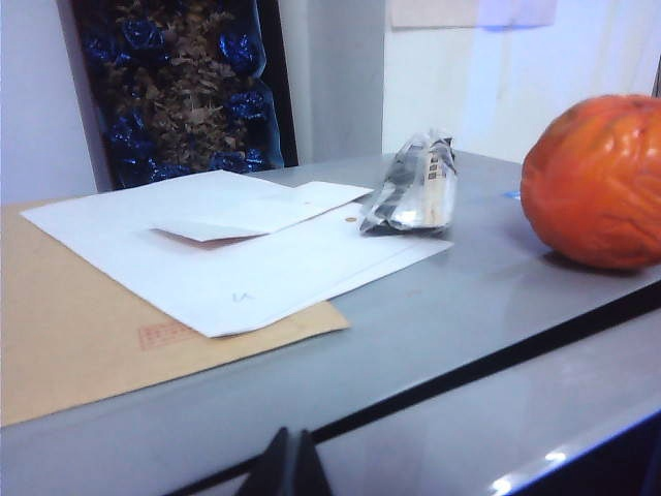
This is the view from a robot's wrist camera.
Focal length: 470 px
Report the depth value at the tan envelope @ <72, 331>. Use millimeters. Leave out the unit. 162
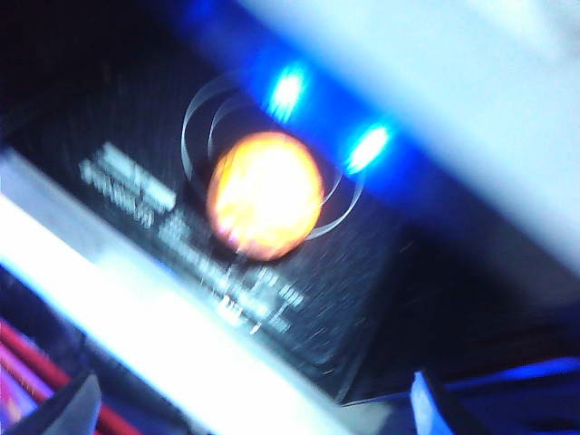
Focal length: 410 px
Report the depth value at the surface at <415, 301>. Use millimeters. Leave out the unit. 277
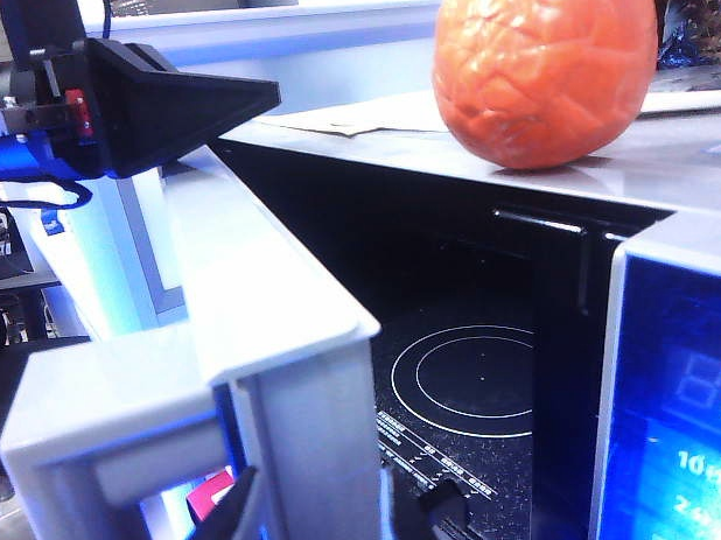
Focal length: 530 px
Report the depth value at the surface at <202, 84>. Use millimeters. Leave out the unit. 231
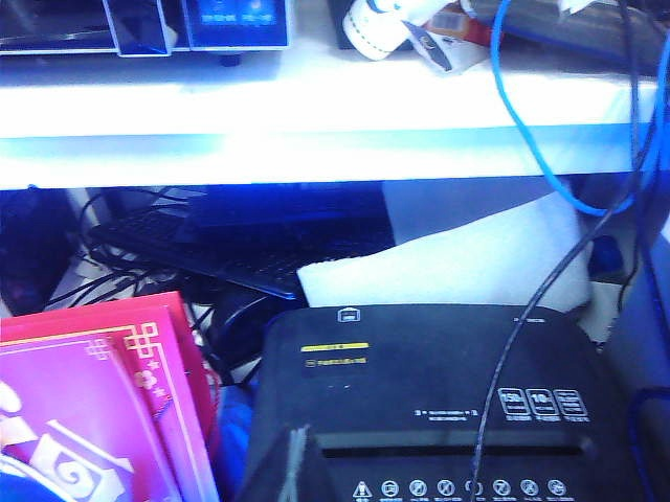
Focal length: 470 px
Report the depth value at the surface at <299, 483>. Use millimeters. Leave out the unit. 79
